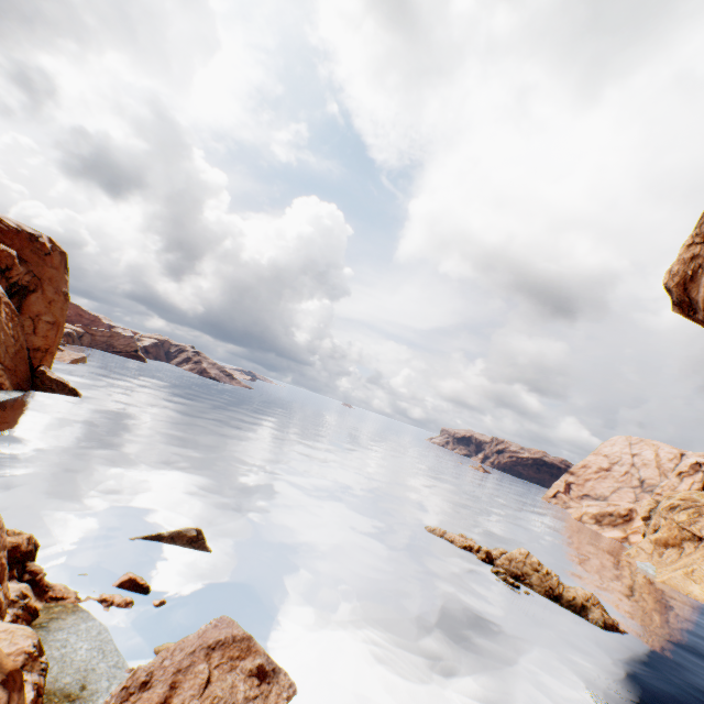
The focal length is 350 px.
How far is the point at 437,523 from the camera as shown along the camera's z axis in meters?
42.9

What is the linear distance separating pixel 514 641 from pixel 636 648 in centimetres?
1323

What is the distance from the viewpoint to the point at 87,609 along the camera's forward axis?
13.9m

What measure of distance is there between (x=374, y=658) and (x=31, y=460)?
25714 mm

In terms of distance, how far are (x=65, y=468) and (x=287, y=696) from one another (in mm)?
23309

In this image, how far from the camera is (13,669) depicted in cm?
293

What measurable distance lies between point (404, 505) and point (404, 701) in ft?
106

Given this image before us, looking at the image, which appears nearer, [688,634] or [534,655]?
[534,655]

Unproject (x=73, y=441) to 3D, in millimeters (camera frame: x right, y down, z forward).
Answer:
(-24063, 7736, 30375)

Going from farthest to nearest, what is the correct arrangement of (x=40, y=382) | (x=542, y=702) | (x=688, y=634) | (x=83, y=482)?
(x=40, y=382)
(x=688, y=634)
(x=83, y=482)
(x=542, y=702)

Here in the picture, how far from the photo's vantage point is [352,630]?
1783 centimetres

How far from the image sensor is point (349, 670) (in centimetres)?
1524

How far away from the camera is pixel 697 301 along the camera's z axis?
20156 mm

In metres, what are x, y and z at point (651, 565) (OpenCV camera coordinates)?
(49.20, 35.12, 57.78)

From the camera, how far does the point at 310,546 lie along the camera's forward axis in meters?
25.6

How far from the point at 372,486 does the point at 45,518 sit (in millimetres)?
38630

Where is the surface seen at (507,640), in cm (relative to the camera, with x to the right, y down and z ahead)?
(963, 1787, 2178)

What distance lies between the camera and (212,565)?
1941cm

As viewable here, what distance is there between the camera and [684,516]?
60.7 metres

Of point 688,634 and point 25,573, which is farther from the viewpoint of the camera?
point 688,634

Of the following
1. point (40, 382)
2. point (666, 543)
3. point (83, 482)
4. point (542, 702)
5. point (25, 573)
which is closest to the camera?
point (25, 573)

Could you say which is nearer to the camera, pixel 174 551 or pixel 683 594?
pixel 174 551

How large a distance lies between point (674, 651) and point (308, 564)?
31.3 m
